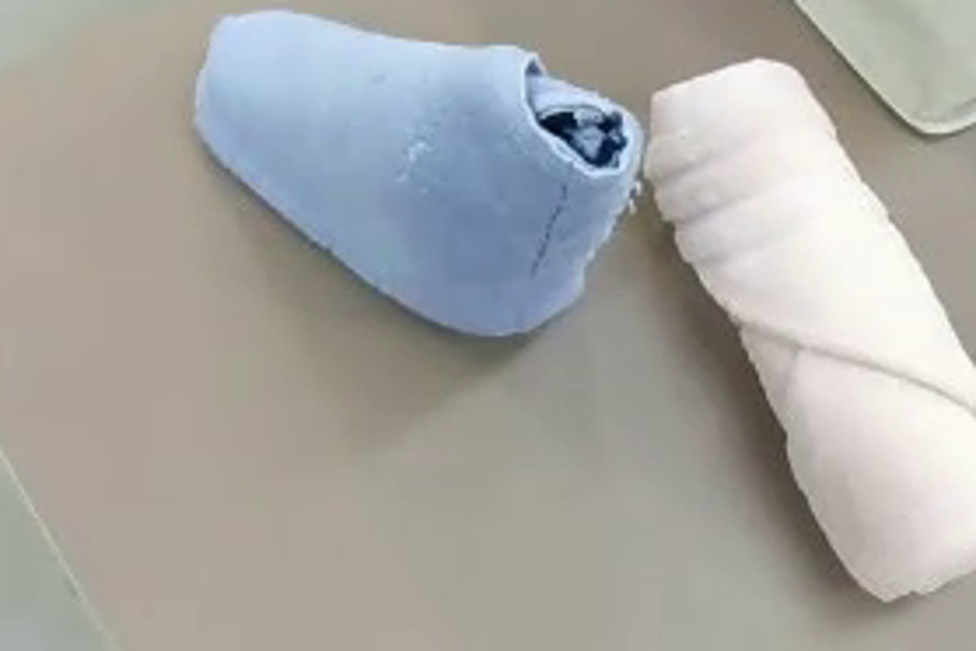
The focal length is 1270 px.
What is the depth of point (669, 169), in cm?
50.3
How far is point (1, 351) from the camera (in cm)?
49.6
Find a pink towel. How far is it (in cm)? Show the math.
Location: (900, 439)
Opposite edges: (710, 74), (965, 573)
Span in the image = sqrt((965 - 710)**2 + (573 - 74)**2) = 560 px
Real span ~ 21.7 cm
Distance from the camera = focal length * real span / span in the image = 1270 * 21.7 / 560 = 49.2 cm
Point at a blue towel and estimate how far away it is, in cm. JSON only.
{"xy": [463, 176], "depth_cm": 38.8}
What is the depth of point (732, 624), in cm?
50.0
